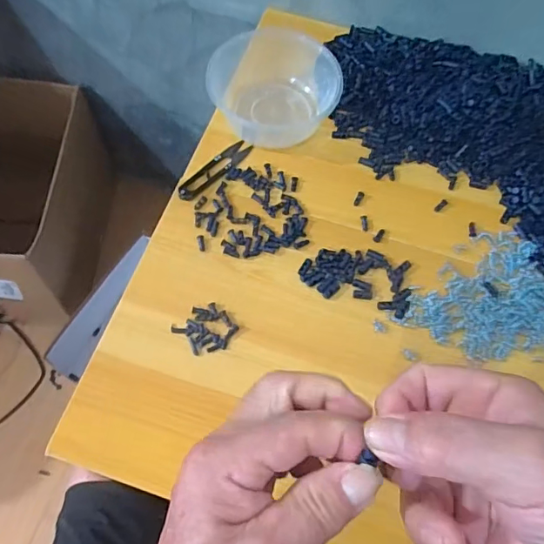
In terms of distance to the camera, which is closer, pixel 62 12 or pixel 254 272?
pixel 254 272

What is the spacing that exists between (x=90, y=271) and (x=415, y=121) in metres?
0.71

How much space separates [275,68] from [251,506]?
504 millimetres

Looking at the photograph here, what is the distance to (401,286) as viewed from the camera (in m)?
0.50

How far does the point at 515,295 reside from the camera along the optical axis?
0.50 m

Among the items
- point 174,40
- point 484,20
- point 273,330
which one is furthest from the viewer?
point 174,40

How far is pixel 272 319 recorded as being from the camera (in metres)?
0.48

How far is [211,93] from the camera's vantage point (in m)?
0.55

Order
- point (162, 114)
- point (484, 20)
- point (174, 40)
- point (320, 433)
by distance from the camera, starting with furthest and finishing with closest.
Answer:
point (162, 114)
point (174, 40)
point (484, 20)
point (320, 433)

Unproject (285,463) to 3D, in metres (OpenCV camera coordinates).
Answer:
(0.006, 0.079, 0.212)

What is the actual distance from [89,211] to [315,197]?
1.910 ft

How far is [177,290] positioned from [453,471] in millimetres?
348

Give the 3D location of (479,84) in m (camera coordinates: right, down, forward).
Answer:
(0.235, -0.213, 0.580)

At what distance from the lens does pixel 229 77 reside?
1.886 ft

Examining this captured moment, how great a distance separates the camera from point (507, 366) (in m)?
0.47

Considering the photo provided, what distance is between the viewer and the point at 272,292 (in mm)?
496

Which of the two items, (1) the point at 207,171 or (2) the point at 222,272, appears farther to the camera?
(1) the point at 207,171

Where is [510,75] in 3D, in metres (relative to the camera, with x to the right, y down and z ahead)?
(0.287, -0.236, 0.614)

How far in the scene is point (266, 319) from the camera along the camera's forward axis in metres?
0.48

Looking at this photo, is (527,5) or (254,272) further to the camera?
(527,5)

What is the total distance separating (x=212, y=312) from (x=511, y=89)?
1.432 ft

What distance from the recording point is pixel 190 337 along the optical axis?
0.47m

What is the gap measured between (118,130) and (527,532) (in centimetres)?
103.8
